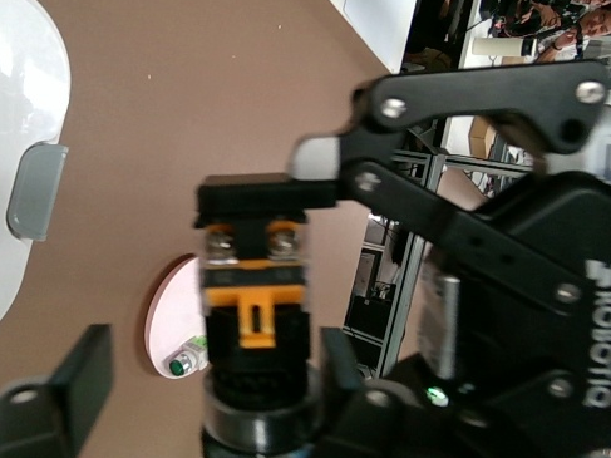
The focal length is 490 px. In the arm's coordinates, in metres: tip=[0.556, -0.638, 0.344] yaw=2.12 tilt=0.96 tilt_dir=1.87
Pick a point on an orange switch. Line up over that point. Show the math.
Orange switch: at (256, 340)
Going straight down, the gripper lands at: (213, 363)
Gap right in the picture ≈ -0.006 m (measured parallel to the ground, though from here the point appears right of the landing spot)
Gap up in the picture ≈ 0.020 m
Picture right, in the arm's axes = (cos(yaw), sin(yaw)) = (cos(2.12), sin(2.12)) = (-0.522, 0.853)
Picture up, in the arm's axes = (-sin(yaw), cos(yaw)) = (-0.853, -0.522)
Move = gap right · picture right + gap up · picture up = -0.006 · (-0.522, 0.853) + 0.020 · (-0.853, -0.522) = (-0.014, -0.016) m
New position = tip + move = (0.556, -0.638) + (-0.014, -0.016) = (0.542, -0.654) m
Length of the move = √((-0.014)² + (-0.016)²) = 0.021 m
Lined up before the move (within 0.02 m)? 0.021 ≥ 0.02, so no
